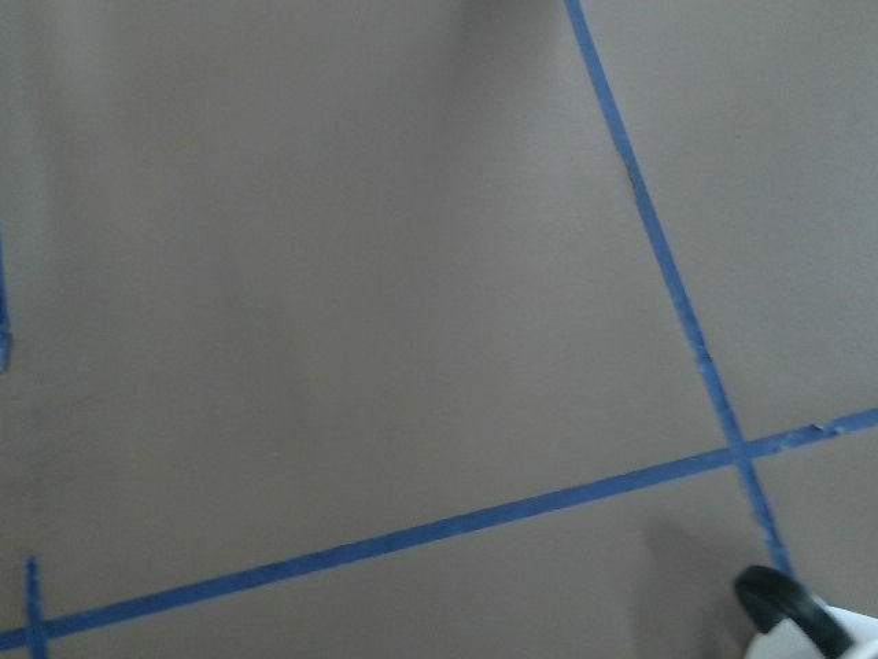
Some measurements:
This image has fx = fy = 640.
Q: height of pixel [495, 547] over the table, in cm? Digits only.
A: 0.0
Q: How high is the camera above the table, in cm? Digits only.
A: 36.8
